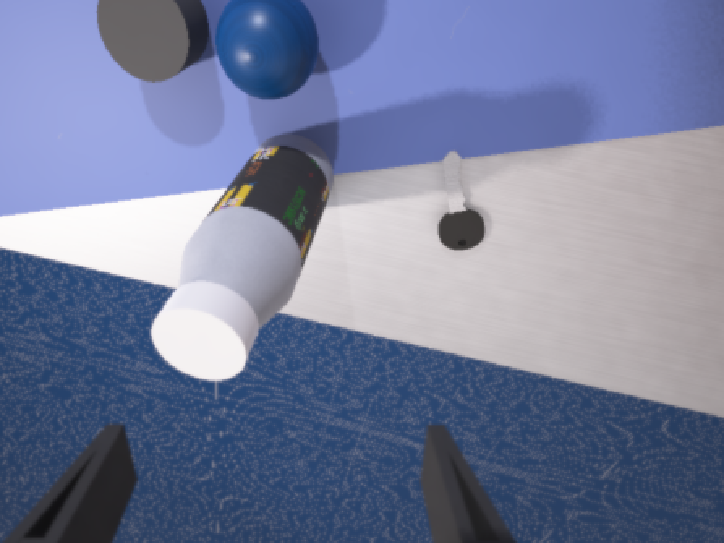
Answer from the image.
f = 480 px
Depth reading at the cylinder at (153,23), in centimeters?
It's roughly 18.3 centimetres from the lens.
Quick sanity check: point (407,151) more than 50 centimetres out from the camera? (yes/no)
no
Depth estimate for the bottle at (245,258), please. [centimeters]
It's 15.2 centimetres away.
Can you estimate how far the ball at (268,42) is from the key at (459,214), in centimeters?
About 11.9 centimetres apart.
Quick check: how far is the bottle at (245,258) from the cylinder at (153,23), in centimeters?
The distance is about 10.7 centimetres.
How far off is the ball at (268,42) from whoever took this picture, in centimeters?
Its depth is about 16.7 centimetres.
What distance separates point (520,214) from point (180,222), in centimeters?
Somewhere around 18.1 centimetres.
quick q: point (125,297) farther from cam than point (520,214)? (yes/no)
yes
